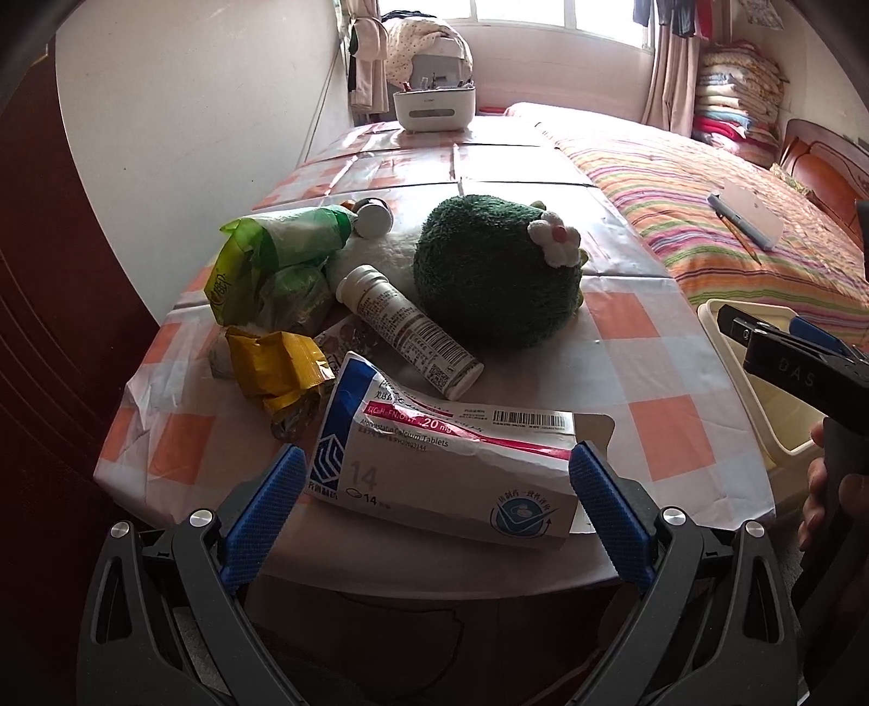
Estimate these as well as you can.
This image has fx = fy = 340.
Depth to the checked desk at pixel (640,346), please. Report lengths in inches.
Its depth is about 8.7 in.
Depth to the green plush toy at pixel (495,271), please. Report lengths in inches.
Its depth is about 6.7 in.
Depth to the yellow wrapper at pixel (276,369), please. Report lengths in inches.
Its depth is about 7.1 in.
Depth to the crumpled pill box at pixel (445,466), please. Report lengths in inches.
Its depth is about 5.2 in.
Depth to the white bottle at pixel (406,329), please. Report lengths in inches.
Its depth is about 7.6 in.
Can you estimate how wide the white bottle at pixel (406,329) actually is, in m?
Probably around 0.027 m.
